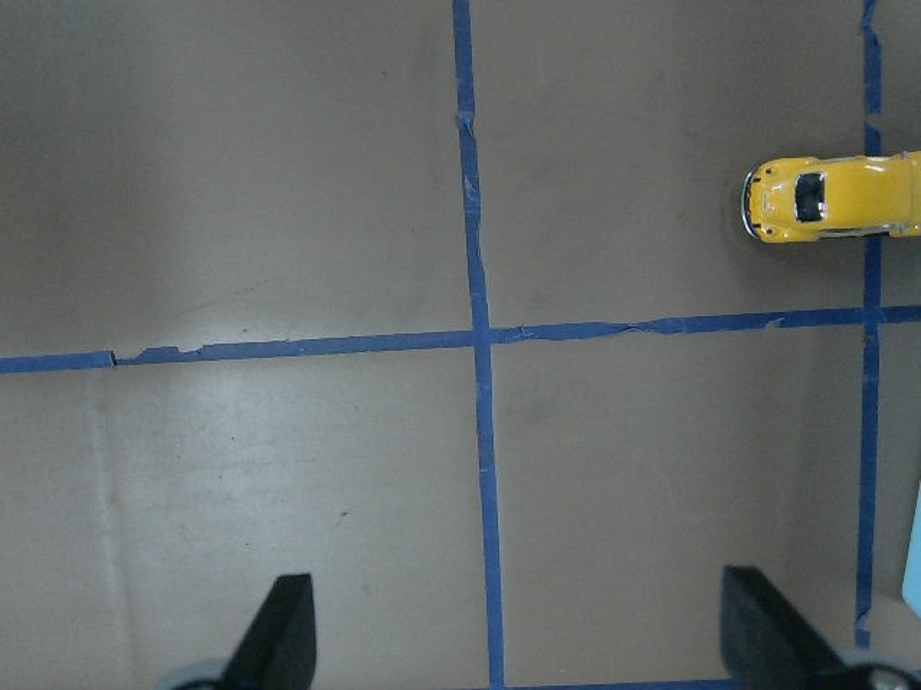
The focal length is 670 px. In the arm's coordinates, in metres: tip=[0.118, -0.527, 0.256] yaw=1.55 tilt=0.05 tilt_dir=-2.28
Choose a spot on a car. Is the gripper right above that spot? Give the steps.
Car: pixel (797, 200)
Where the gripper would land: (500, 411)
Offset right in the image ~ 0.165 m
Offset up in the image ~ 0.122 m
Image right, in the arm's axes = (cos(yaw), sin(yaw)) = (cos(1.55), sin(1.55)) = (0.021, 1.000)
Image up, in the arm's axes = (-sin(yaw), cos(yaw)) = (-1.000, 0.021)
Move = offset right * image right + offset up * image up = 0.165 * (0.021, 1.000) + 0.122 * (-1.000, 0.021) = (-0.119, 0.168) m
New position = tip + move = (0.118, -0.527) + (-0.119, 0.168) = (-0.001, -0.359) m
Distance to move = sqrt((-0.119)**2 + 0.168**2) = 0.206 m
Lined up (within 0.02 m)? 0.206 >= 0.02, so no
